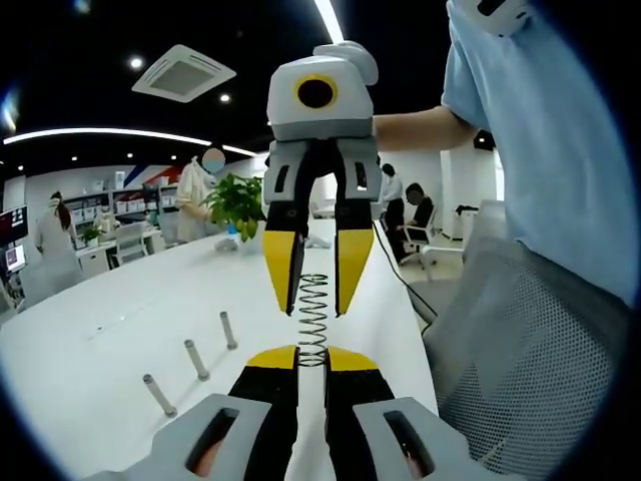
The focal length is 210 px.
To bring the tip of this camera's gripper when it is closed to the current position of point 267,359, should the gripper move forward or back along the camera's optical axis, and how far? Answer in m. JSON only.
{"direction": "back", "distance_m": 0.030}

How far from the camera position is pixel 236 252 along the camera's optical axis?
2.860 feet

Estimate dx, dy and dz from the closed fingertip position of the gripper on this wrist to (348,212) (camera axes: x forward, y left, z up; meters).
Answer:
(0.008, -0.016, 0.080)

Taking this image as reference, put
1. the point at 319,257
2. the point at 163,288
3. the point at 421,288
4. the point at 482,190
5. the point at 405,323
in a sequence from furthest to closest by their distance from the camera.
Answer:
the point at 482,190 > the point at 421,288 > the point at 319,257 > the point at 163,288 > the point at 405,323

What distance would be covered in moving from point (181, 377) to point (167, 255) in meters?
0.944

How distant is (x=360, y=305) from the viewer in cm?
38.2

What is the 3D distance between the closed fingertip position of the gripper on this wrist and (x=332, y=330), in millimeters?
208

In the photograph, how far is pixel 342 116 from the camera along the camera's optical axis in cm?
12.8

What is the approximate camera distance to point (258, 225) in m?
0.791

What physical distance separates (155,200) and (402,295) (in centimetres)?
471.3

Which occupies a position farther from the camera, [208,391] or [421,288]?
[421,288]

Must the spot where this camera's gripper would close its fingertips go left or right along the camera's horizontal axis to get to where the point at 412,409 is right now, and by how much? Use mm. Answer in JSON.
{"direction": "right", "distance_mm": 27}

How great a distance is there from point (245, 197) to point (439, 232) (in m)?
4.873

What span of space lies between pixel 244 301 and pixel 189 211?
50.95 inches

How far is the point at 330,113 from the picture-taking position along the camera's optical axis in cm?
12.6

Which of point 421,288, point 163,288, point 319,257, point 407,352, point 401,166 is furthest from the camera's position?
point 401,166

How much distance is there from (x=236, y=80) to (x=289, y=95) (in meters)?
3.455

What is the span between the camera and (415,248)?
9.903 feet

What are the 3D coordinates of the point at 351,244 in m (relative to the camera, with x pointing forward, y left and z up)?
(0.114, -0.019, 0.003)

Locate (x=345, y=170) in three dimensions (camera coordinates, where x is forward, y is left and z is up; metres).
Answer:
(0.137, -0.020, 0.053)

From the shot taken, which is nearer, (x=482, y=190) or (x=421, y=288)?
(x=421, y=288)

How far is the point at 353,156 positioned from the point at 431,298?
3.072 ft

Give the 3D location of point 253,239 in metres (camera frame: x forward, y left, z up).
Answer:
(0.804, 0.240, 0.035)

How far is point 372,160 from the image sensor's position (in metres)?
0.138

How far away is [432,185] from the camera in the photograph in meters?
4.347

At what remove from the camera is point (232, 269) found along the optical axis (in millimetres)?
640

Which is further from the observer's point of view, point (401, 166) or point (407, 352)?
point (401, 166)
